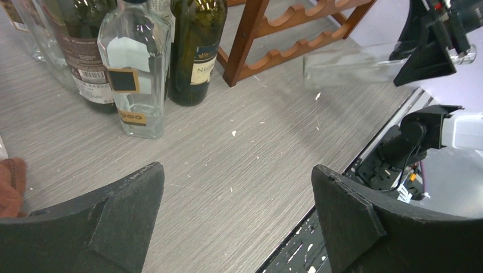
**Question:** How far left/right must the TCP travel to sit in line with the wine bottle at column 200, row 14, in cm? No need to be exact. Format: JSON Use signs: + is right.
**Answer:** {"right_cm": -5}

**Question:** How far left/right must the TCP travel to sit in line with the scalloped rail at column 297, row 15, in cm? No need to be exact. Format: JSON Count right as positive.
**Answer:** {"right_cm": 10}

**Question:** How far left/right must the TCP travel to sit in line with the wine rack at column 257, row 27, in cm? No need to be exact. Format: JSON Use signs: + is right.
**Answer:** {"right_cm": 3}

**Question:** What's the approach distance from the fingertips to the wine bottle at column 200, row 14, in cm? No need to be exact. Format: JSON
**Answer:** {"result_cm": 23}

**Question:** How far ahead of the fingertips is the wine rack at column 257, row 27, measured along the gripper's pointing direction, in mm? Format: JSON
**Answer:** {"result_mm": 304}

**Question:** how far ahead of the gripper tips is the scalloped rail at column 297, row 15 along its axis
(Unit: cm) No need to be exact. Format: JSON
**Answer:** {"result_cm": 37}

